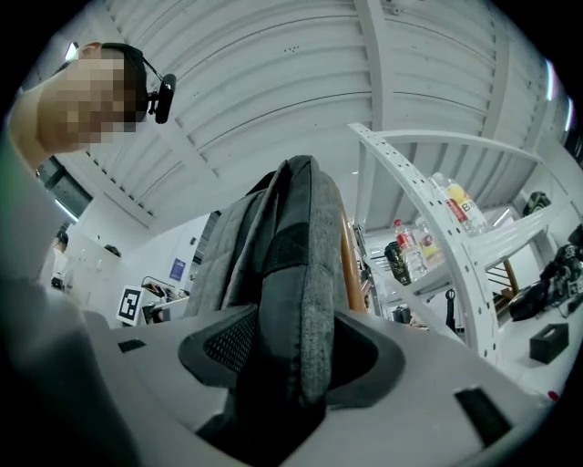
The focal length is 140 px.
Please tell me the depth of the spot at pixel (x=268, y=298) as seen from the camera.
0.092m

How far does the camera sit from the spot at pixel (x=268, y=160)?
1.348m

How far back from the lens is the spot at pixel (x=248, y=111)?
0.951m

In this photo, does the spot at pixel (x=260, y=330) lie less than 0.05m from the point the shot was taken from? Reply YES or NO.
NO

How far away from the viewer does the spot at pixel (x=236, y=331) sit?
0.070m

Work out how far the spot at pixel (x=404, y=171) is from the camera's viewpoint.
0.212m

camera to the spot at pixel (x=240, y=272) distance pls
0.107m

